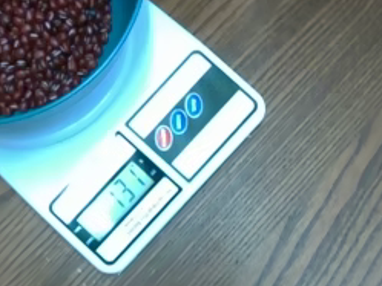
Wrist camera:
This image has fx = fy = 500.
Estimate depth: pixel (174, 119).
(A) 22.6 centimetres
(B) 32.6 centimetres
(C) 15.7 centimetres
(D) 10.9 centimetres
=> B
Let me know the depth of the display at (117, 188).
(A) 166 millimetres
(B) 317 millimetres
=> B
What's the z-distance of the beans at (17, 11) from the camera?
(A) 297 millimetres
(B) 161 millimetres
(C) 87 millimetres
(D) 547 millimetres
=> A
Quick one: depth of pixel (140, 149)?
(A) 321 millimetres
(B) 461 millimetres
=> A
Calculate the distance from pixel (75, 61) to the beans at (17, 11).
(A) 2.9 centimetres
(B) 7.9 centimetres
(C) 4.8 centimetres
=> C
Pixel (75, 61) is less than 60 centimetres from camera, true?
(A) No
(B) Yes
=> B
